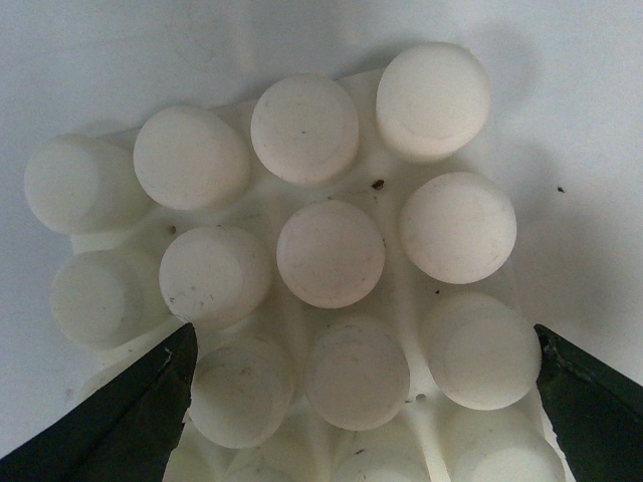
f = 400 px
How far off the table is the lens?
11.3 centimetres.
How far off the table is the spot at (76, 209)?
1.7 centimetres.
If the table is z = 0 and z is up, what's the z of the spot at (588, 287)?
0.0 centimetres.
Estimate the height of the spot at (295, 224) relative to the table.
1.9 centimetres.
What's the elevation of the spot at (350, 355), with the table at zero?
1.8 centimetres.
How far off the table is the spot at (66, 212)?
1.7 centimetres.
